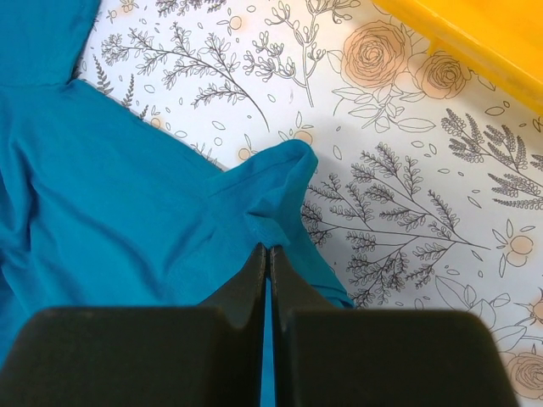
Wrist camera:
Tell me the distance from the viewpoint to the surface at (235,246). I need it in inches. About 8.8 in
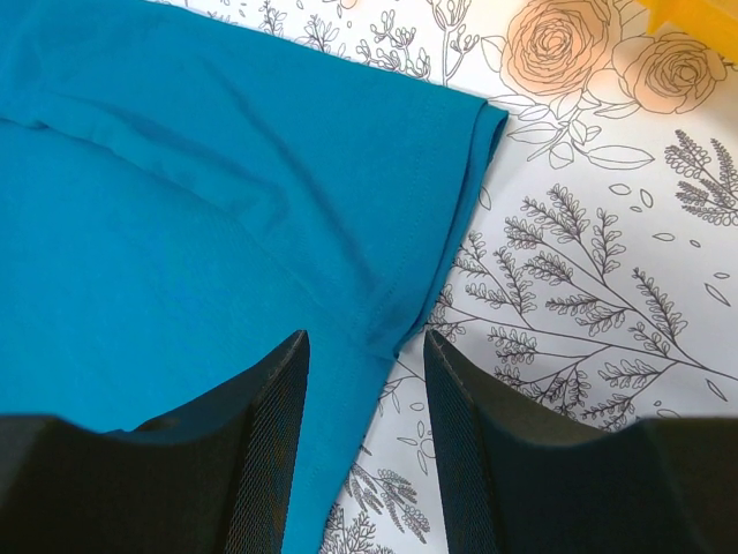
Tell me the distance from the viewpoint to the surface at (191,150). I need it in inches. About 9.5 in
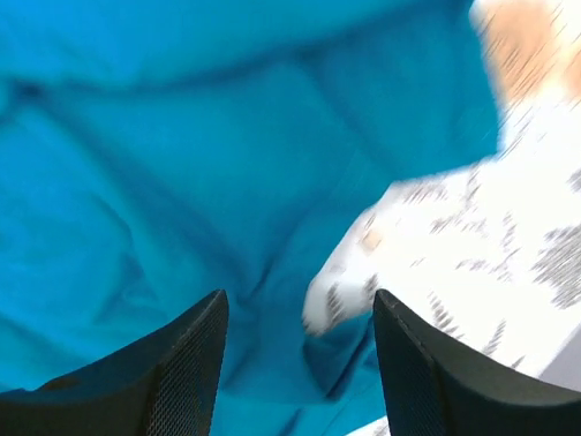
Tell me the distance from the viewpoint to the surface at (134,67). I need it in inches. About 6.7 in
